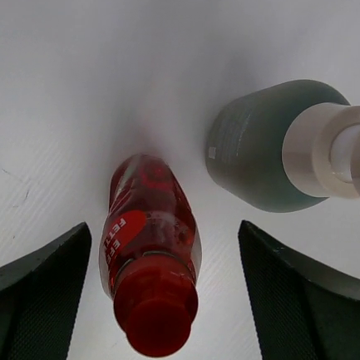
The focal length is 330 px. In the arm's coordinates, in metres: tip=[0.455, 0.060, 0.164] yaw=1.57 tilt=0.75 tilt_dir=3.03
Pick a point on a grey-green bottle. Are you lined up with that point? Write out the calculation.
Grey-green bottle: pixel (258, 150)
Going straight down, the gripper lands at: (163, 228)
Gap right in the image ~ 0.057 m
Gap up in the image ~ 0.035 m
Image right, in the arm's axes = (cos(yaw), sin(yaw)) = (cos(1.57), sin(1.57)) = (0.001, 1.000)
Image up, in the arm's axes = (-sin(yaw), cos(yaw)) = (-1.000, 0.001)
Move = gap right * image right + gap up * image up = 0.057 * (0.001, 1.000) + 0.035 * (-1.000, 0.001) = (-0.035, 0.057) m
Target = tip + move = (0.455, 0.060) + (-0.035, 0.057) = (0.420, 0.117) m
Distance to move = sqrt((-0.035)**2 + 0.057**2) = 0.067 m
Lined up (within 0.02 m)? 0.067 >= 0.02, so no
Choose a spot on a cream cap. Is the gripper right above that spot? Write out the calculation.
Cream cap: pixel (311, 150)
Going straight down, the gripper lands at: (163, 228)
Gap right in the image ~ 0.065 m
Gap up in the image ~ 0.036 m
Image right, in the arm's axes = (cos(yaw), sin(yaw)) = (cos(1.57), sin(1.57)) = (0.001, 1.000)
Image up, in the arm's axes = (-sin(yaw), cos(yaw)) = (-1.000, 0.001)
Move = gap right * image right + gap up * image up = 0.065 * (0.001, 1.000) + 0.036 * (-1.000, 0.001) = (-0.036, 0.065) m
Target = tip + move = (0.455, 0.060) + (-0.036, 0.065) = (0.419, 0.125) m
Distance to move = sqrt((-0.036)**2 + 0.065**2) = 0.074 m
Lined up (within 0.02 m)? 0.074 >= 0.02, so no
